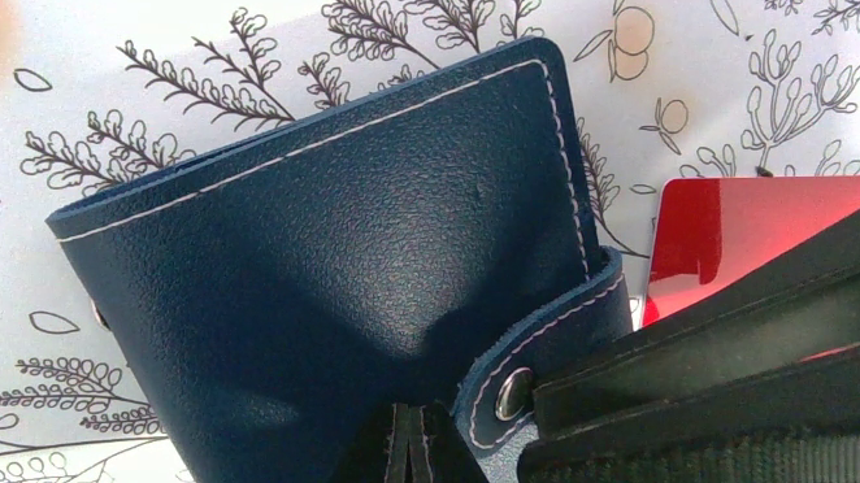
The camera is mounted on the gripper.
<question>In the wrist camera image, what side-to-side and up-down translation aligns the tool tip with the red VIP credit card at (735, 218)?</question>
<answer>70 mm right, 23 mm up.</answer>
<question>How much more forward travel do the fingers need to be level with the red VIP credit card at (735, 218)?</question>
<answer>Approximately 39 mm.</answer>
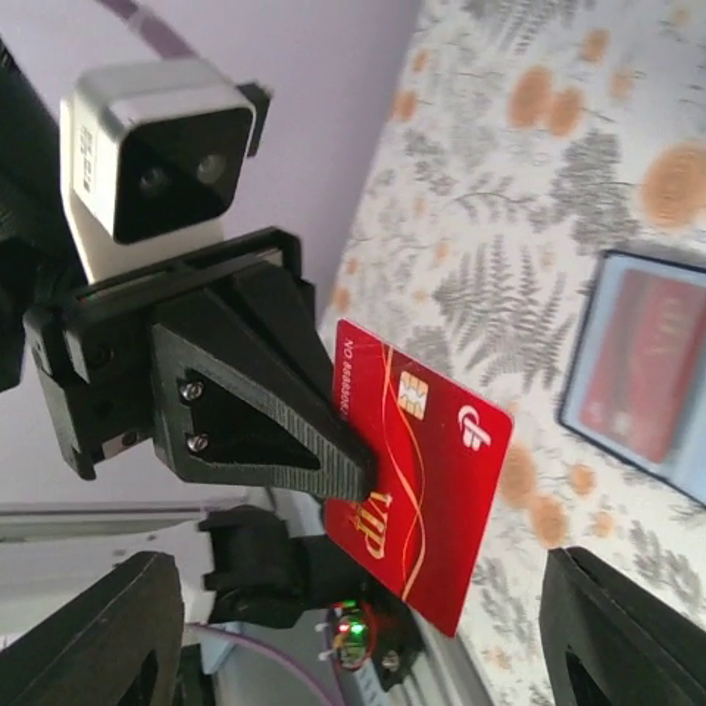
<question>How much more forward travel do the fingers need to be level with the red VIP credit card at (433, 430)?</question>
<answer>Approximately 58 mm.</answer>
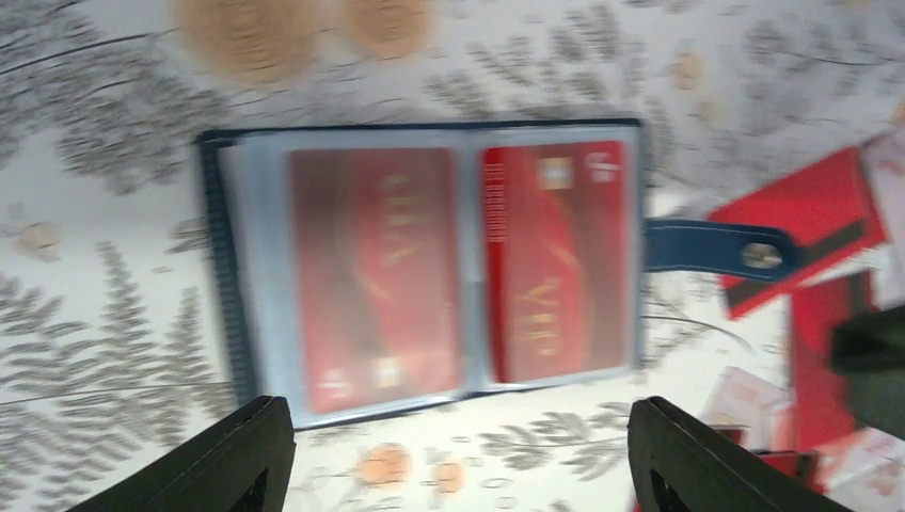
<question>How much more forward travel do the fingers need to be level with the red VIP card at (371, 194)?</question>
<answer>Approximately 68 mm.</answer>
